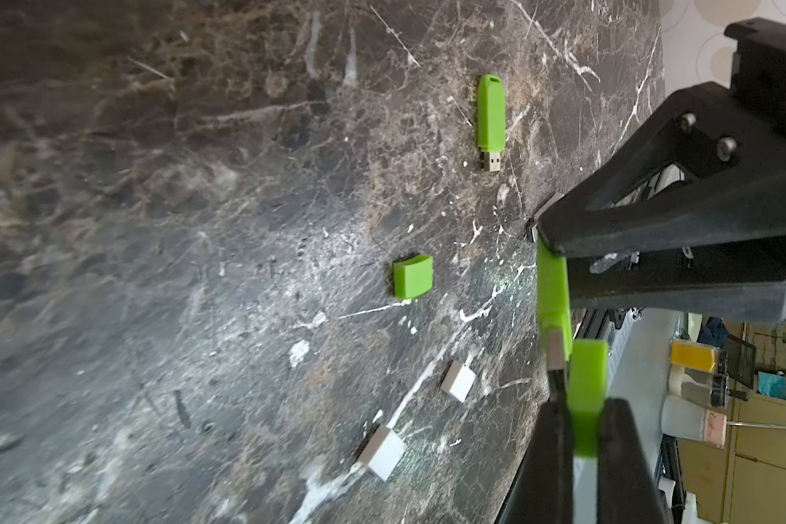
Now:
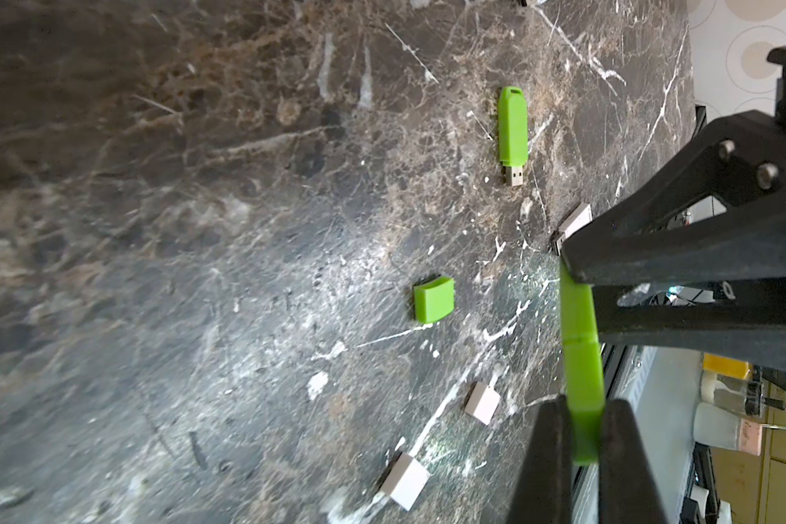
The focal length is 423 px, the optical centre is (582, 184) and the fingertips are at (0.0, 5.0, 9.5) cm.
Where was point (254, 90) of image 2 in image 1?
[243, 61]
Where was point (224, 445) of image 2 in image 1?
[207, 405]
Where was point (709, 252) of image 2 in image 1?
[676, 222]
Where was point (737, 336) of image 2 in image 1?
[698, 294]
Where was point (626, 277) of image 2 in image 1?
[601, 249]
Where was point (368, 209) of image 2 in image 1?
[350, 185]
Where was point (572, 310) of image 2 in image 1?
[548, 285]
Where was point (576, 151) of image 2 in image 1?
[551, 142]
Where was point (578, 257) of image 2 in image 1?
[556, 231]
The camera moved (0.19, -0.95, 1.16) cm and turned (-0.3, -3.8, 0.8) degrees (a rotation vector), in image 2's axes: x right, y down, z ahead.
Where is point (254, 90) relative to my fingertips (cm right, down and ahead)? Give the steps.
In image 1: (243, 61)
Lens distortion: small
Without the rotation = (243, 61) rotated by (0.3, 3.8, -0.8) degrees = (285, 69)
Parallax in x = 285 - 254 = 31 px
Pixels from centre = 285 - 582 = -297 px
Depth = (focal length * move right - pixels from centre * move ahead) / parallax = (423 * 0.19 - (-297) * 1.16) / 31 = (80.37 - (-344.52)) / 31 = 424.89 / 31 = 13.7 cm
Right of the camera ~ -10.7 cm
Down from the camera ~ -2.9 cm
Offset = (right, down, depth) - fingertips = (-10.7, -2.9, 13.7) - (0.0, 5.0, 9.5) = (-10.7, -7.9, 4.2) cm
Between the fingers? no
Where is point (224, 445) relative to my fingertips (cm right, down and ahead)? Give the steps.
In image 1: (207, 405)
Lens distortion: small
Without the rotation = (207, 405) rotated by (0.3, 3.8, -0.8) degrees = (258, 395)
Parallax in y = 395 - 445 = -50 px
Pixels from centre = 395 - 184 = 211 px
Depth = (focal length * move down - pixels from centre * move ahead) / parallax = (423 * (-0.95) - 211 * 1.16) / (-50) = (-401.85 - 244.76) / (-50) = -646.61 / (-50) = 12.9 cm
Right of the camera ~ -11.0 cm
Down from the camera ~ 7.5 cm
Offset = (right, down, depth) - fingertips = (-11.0, 7.5, 12.9) - (0.0, 5.0, 9.5) = (-11.0, 2.5, 3.4) cm
Between the fingers? no
